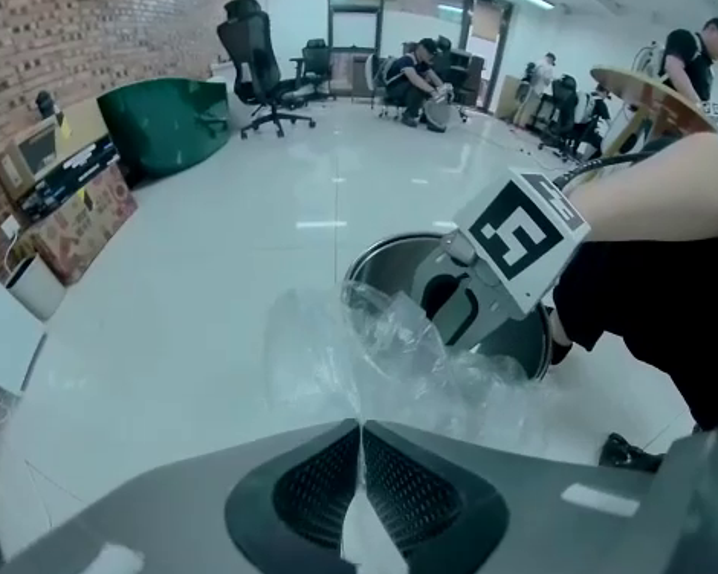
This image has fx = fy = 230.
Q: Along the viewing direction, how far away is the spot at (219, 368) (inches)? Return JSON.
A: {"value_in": 18.6}
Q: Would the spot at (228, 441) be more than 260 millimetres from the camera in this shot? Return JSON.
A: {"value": true}
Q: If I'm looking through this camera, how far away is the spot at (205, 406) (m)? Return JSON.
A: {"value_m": 0.411}
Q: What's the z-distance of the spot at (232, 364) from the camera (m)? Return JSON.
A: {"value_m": 0.485}
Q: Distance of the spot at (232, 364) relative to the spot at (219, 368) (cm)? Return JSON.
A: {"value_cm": 3.6}
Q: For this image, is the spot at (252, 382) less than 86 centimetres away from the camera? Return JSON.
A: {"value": true}
